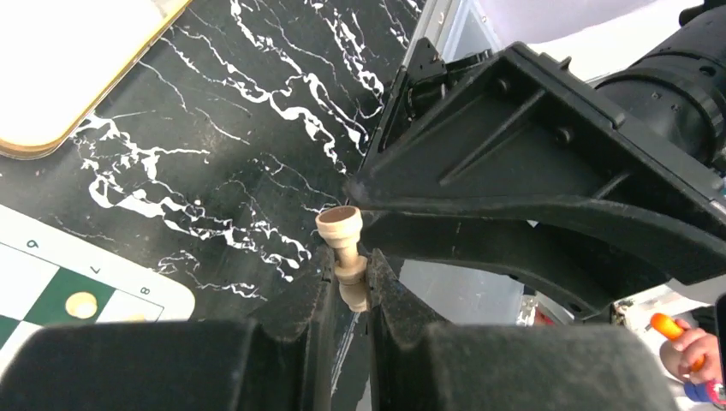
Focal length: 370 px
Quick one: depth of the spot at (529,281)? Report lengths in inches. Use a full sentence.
Looking through the camera, the spot at (529,281) is about 7.2 in away.
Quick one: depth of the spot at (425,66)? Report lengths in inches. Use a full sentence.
Looking through the camera, the spot at (425,66) is about 20.2 in away.
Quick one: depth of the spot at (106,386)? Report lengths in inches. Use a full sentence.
Looking through the camera, the spot at (106,386) is about 1.2 in away.
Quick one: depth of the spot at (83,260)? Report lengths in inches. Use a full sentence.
Looking through the camera, the spot at (83,260) is about 9.8 in away.
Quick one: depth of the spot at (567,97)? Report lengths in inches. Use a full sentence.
Looking through the camera, the spot at (567,97) is about 4.9 in away.
